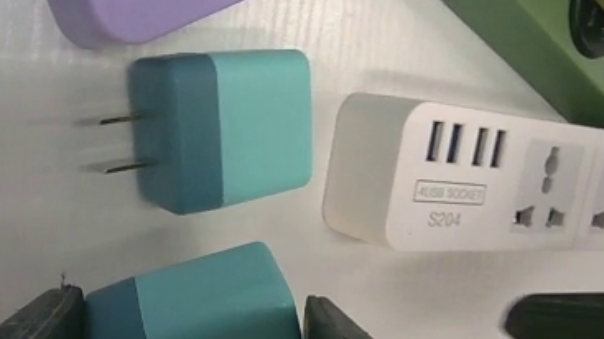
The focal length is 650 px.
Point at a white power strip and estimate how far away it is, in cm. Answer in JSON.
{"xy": [430, 176], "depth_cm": 20.5}
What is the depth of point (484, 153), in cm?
21.5
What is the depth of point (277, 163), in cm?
18.1
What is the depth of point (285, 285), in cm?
14.3
